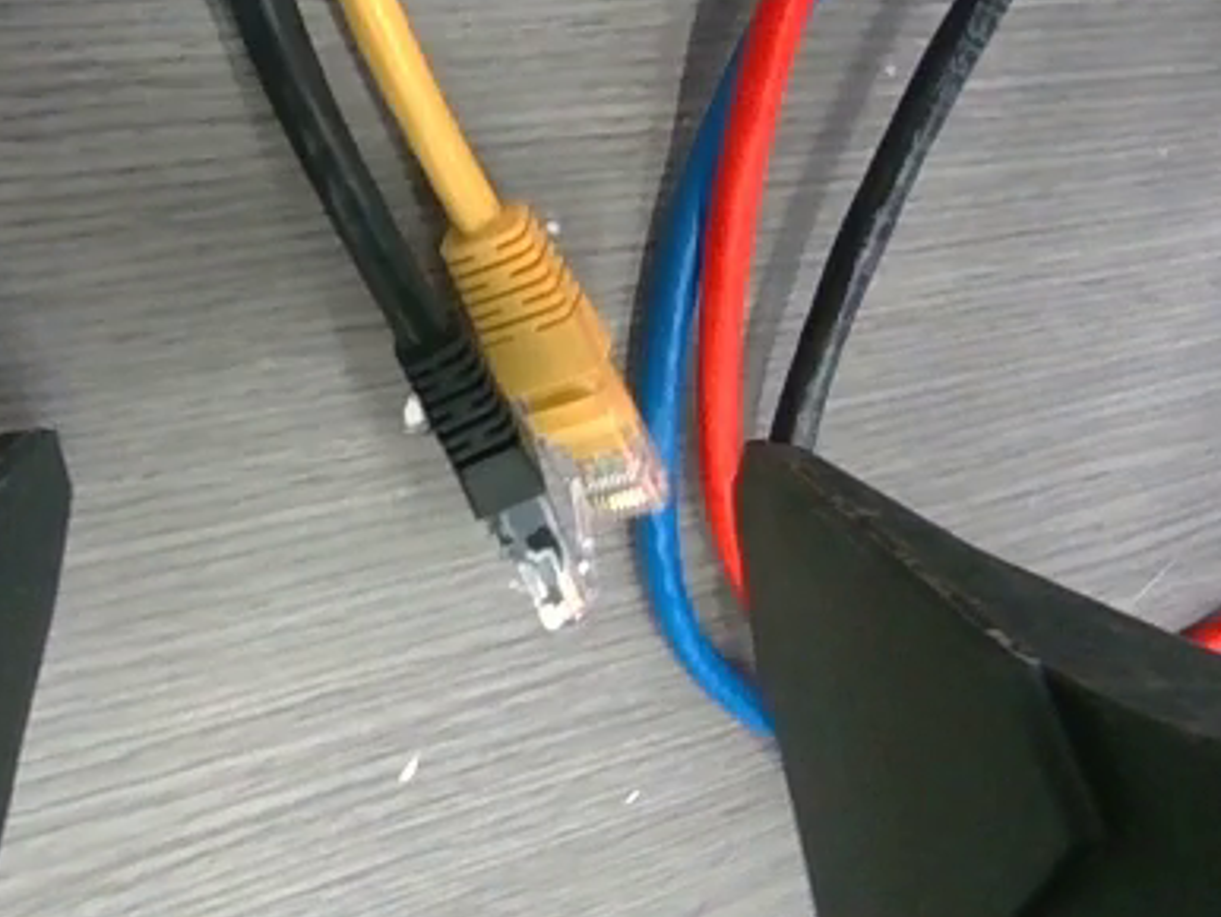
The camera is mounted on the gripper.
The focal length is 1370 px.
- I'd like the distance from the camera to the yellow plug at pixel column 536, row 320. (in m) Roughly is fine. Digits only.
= 0.16
